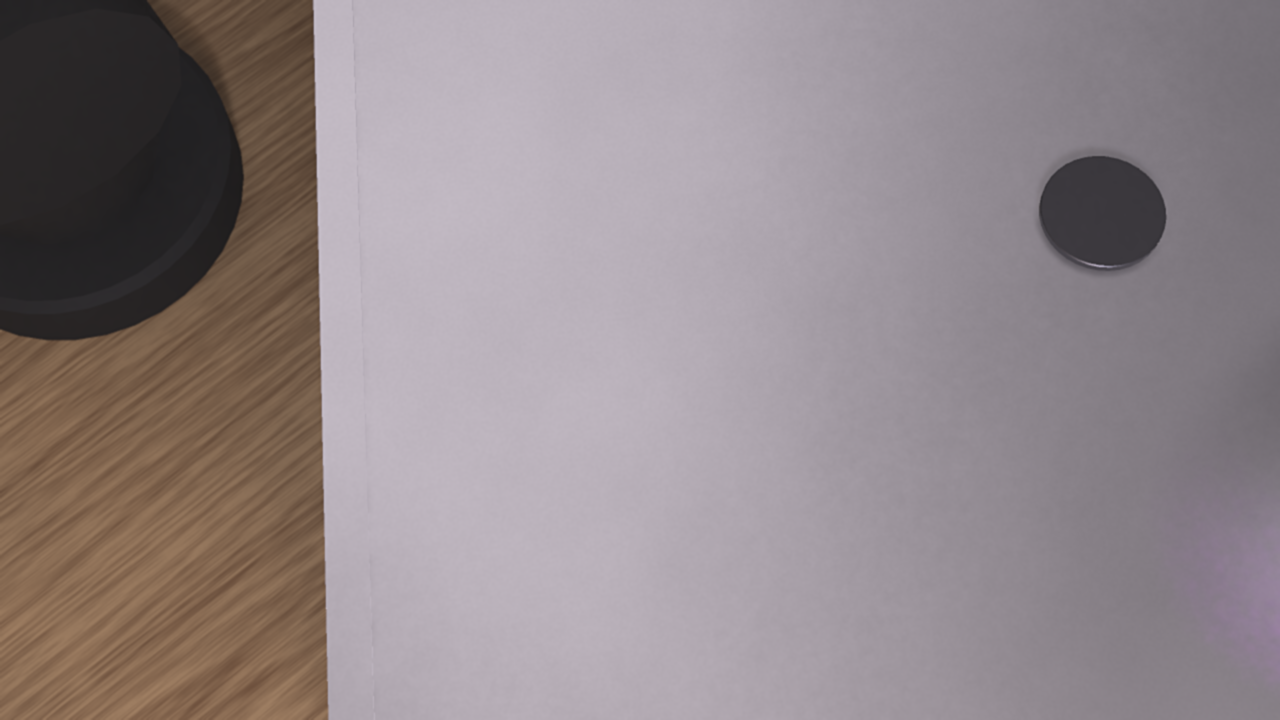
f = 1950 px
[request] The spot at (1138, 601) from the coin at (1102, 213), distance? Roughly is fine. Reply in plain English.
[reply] The spot at (1138, 601) and the coin at (1102, 213) sit about 8 cm from each other.
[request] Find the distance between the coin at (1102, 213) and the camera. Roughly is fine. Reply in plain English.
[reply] The camera sees the coin at (1102, 213) at a depth of 39 cm.
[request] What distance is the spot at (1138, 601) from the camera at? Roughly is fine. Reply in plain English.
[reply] The photo places the spot at (1138, 601) at a depth of 36 cm.
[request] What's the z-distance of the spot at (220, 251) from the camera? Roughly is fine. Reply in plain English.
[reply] Measured from the camera, the spot at (220, 251) is 83 cm away.
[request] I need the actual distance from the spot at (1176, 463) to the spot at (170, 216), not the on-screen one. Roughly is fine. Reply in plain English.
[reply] The real-world distance between the spot at (1176, 463) and the spot at (170, 216) is approximately 53 cm.
